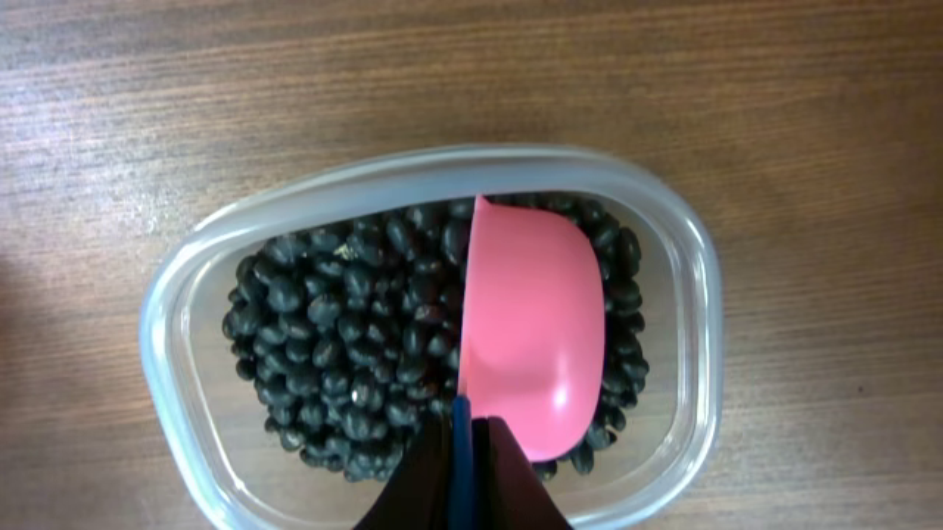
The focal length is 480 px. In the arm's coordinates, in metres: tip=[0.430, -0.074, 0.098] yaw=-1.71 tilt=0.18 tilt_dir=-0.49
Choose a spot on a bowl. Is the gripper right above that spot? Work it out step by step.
Bowl: pixel (257, 473)
Where the gripper would land: (460, 380)
Gap right in the image ≈ -0.093 m
Gap up in the image ≈ -0.096 m
Image right, in the arm's axes = (cos(yaw), sin(yaw)) = (cos(-1.71), sin(-1.71)) = (-0.139, -0.990)
Image up, in the arm's axes = (-sin(yaw), cos(yaw)) = (0.990, -0.139)
Move = gap right * image right + gap up * image up = -0.093 * (-0.139, -0.990) + (-0.096) * (0.990, -0.139) = (-0.082, 0.105) m
New position = tip + move = (0.430, -0.074) + (-0.082, 0.105) = (0.348, 0.031) m
Length of the move = sqrt((-0.082)^2 + 0.105^2) = 0.133 m
Lined up (within 0.02 m)? 0.133 >= 0.02, so no
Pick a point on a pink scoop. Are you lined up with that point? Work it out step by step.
Pink scoop: pixel (535, 314)
Where the gripper would land: (460, 380)
Gap right in the image ≈ 0.018 m
Gap up in the image ≈ 0.016 m
Image right, in the arm's axes = (cos(yaw), sin(yaw)) = (cos(-1.71), sin(-1.71)) = (-0.139, -0.990)
Image up, in the arm's axes = (-sin(yaw), cos(yaw)) = (0.990, -0.139)
Move = gap right * image right + gap up * image up = 0.018 * (-0.139, -0.990) + 0.016 * (0.990, -0.139) = (0.013, -0.020) m
New position = tip + move = (0.430, -0.074) + (0.013, -0.020) = (0.443, -0.094) m
Length of the move = sqrt(0.013^2 + (-0.020)^2) = 0.024 m
Lined up (within 0.02 m)? 0.024 >= 0.02, so no
